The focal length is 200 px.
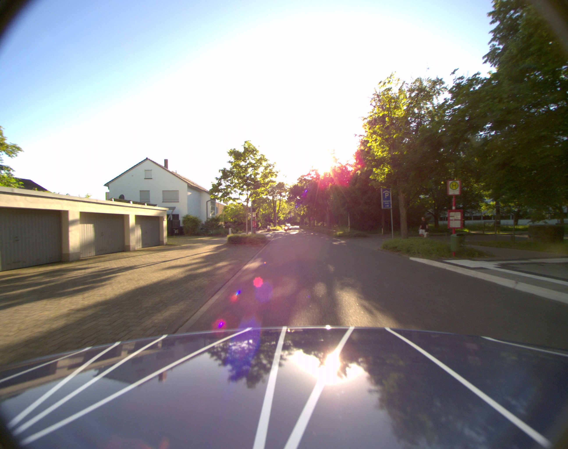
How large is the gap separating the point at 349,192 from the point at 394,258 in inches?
491

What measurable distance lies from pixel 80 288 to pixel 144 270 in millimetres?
1991

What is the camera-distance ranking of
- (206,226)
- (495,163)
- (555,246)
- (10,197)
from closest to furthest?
(10,197)
(495,163)
(555,246)
(206,226)

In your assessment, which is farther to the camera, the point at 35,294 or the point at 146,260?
the point at 146,260

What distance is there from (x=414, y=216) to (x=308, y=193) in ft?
59.6

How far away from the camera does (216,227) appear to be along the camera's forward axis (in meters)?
28.2

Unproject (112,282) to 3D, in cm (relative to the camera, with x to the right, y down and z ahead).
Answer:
(-496, 159, 574)

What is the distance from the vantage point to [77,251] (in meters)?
7.79

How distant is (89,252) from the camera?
28.0ft

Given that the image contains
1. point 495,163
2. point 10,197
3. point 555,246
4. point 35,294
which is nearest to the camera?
point 35,294

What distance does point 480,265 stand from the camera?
279 inches

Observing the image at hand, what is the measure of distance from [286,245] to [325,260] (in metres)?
7.03

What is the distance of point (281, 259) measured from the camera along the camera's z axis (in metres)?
9.63

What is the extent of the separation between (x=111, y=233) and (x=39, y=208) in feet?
10.5

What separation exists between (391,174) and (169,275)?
42.5 ft

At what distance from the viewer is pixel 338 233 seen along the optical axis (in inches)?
939

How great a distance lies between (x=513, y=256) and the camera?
8393mm

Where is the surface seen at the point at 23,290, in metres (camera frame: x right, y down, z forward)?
(-6.43, 1.57, 4.90)

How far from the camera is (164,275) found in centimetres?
648

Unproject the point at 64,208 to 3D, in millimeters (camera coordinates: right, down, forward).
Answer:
(-8105, -653, 7330)

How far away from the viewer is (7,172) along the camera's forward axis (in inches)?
674

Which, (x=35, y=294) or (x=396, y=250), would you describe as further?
(x=396, y=250)

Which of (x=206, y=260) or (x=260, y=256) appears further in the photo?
(x=260, y=256)
